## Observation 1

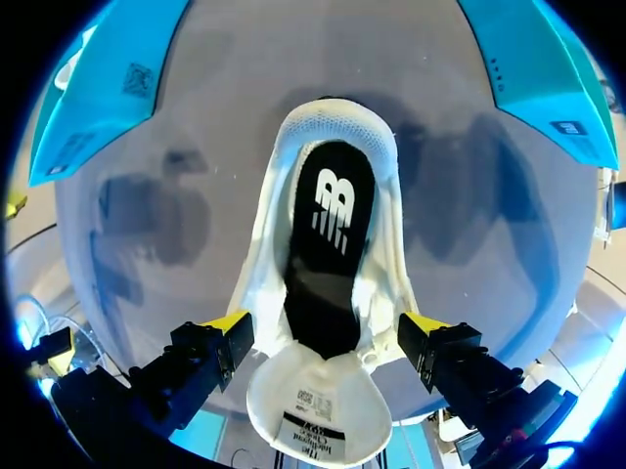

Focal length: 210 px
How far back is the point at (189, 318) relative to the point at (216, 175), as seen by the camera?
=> Approx. 5.4 cm.
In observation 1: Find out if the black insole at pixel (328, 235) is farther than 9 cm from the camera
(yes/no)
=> Yes.
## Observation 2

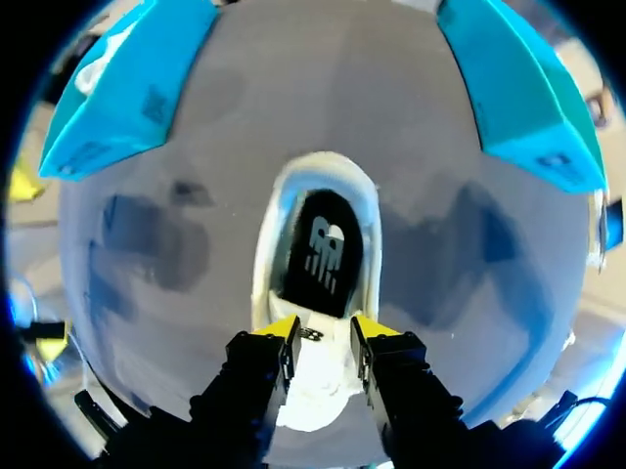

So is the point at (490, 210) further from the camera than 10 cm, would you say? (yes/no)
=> Yes.
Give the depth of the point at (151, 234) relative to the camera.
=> Approx. 19.2 cm.
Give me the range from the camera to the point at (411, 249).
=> Approx. 20.3 cm.
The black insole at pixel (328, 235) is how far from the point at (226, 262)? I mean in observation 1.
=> Approx. 12.0 cm.
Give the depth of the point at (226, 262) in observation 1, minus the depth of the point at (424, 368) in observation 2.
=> 13.1 cm.
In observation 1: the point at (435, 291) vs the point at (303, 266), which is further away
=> The point at (435, 291).
